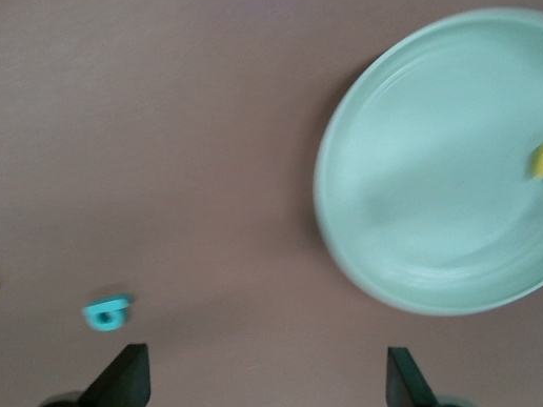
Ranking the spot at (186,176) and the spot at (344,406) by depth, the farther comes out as the spot at (344,406).
